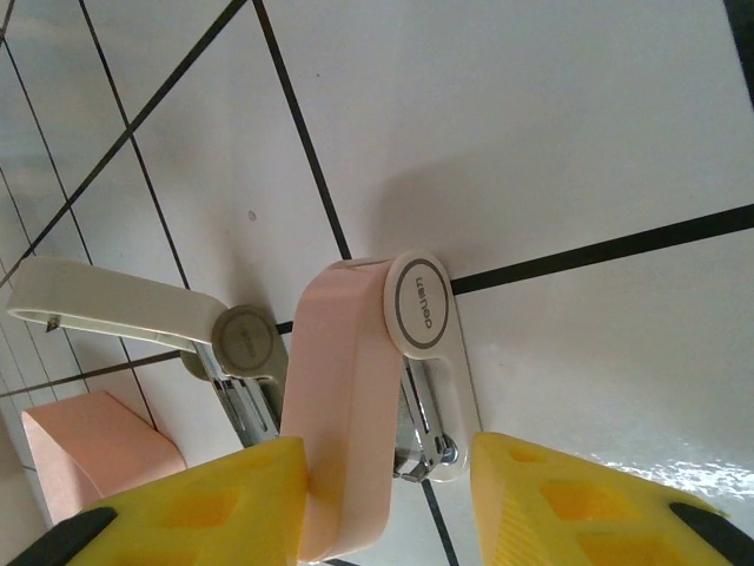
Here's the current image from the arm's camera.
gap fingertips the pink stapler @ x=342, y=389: 1.7 centimeters.
